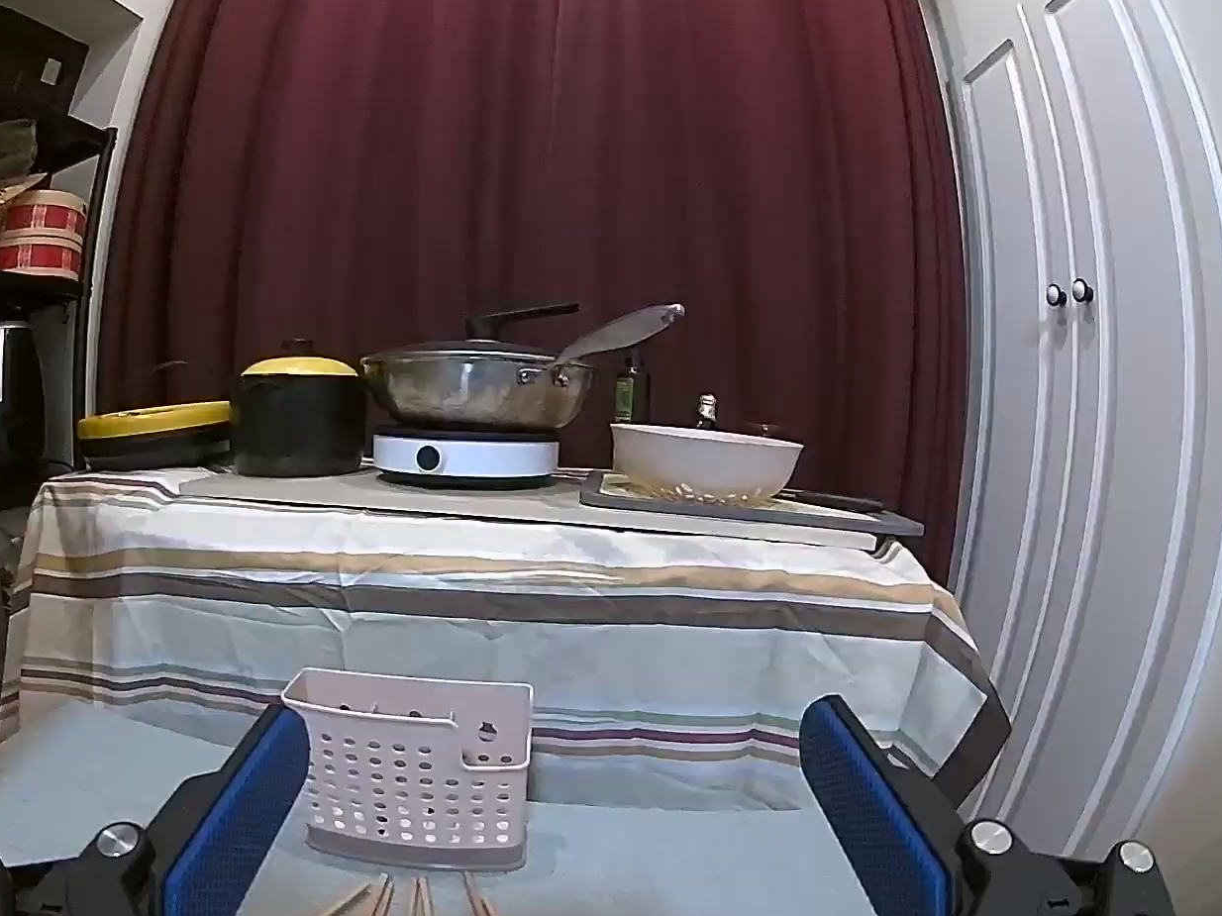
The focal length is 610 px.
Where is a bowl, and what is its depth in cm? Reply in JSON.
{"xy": [685, 464], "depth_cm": 63.5}
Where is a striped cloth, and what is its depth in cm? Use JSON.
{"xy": [674, 661], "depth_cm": 58.4}
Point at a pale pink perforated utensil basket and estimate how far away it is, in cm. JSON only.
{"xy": [416, 768], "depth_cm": 40.7}
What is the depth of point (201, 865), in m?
0.067
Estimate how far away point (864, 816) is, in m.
0.084
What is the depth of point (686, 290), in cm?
99.7
